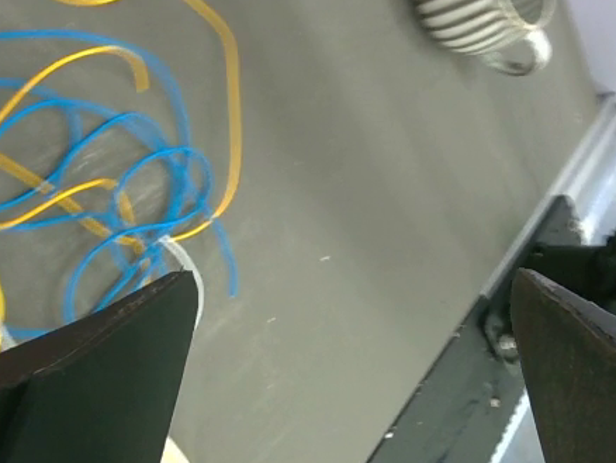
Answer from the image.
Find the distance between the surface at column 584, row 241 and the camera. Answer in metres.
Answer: roughly 0.577 metres
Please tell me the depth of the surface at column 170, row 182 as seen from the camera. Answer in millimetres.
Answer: roughly 290 millimetres
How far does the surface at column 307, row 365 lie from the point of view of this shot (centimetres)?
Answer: roughly 34.6 centimetres
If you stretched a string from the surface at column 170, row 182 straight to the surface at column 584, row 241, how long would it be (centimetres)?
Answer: roughly 47.1 centimetres
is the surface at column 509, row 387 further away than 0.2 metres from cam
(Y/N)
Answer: Y
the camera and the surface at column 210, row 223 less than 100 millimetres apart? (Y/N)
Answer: N
